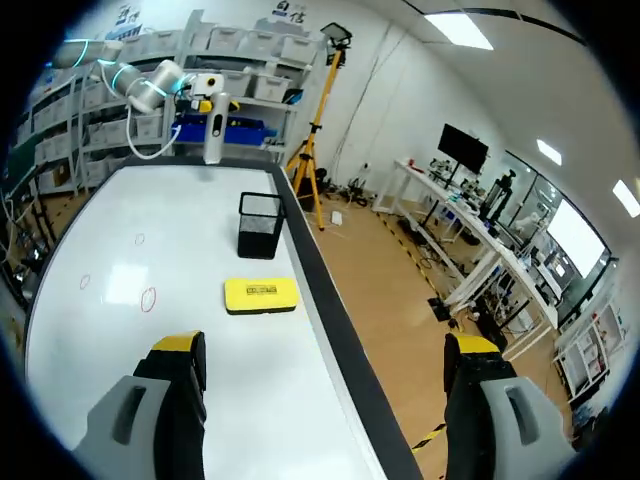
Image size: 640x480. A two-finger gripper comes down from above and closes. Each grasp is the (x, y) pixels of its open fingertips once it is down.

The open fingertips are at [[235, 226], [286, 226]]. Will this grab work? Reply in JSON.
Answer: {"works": true}

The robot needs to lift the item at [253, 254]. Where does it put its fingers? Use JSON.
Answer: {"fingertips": [[234, 222], [285, 223]]}

